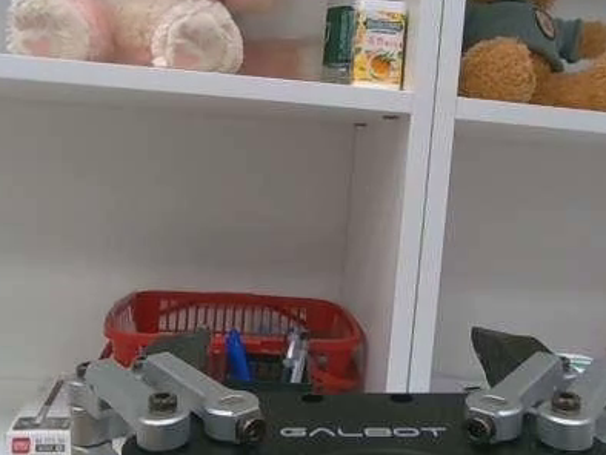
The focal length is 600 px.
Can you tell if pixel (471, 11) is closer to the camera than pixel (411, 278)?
No

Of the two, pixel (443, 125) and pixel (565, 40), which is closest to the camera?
Weighing pixel (443, 125) against pixel (565, 40) for camera distance, the nearer is pixel (443, 125).

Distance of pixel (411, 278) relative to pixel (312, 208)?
Pixel (312, 208) and pixel (411, 278) are 24.7 centimeters apart.

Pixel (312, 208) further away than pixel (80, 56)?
Yes

